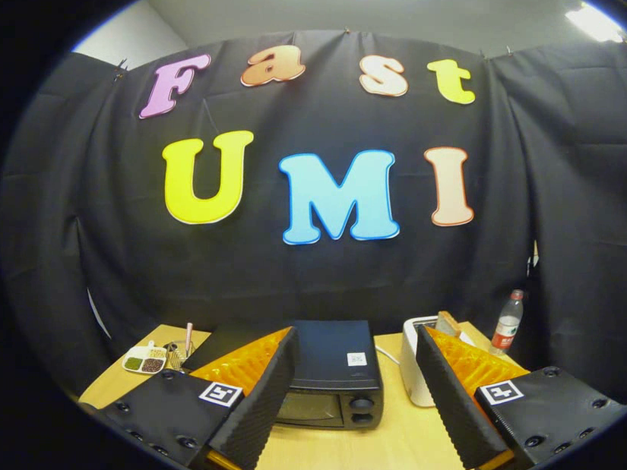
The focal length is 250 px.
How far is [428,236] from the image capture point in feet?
2.522

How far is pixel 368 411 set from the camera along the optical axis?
29.3 centimetres

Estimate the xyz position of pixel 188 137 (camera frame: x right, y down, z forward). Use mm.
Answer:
(-460, -377, 706)

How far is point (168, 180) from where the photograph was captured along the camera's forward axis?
708mm

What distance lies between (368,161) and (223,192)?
477 mm

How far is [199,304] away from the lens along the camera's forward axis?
2.487 feet

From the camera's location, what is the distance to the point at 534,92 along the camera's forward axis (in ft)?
1.687

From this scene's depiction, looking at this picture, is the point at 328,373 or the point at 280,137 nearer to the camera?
the point at 328,373

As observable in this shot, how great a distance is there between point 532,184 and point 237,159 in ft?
3.533

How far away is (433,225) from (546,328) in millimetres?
656

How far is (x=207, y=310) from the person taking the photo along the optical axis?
0.762 metres

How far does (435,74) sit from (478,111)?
26.7 cm

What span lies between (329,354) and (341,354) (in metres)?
0.021

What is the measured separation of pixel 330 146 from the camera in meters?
0.732

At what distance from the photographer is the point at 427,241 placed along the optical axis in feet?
2.527

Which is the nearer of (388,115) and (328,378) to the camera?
(328,378)

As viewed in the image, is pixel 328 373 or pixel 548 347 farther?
pixel 548 347

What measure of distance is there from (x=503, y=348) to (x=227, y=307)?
85.7cm

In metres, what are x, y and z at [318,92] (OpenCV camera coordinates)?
(-0.010, -0.567, 0.716)

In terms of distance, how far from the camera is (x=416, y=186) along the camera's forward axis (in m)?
0.751

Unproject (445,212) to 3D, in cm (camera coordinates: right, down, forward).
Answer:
(45.4, -8.8, 75.8)
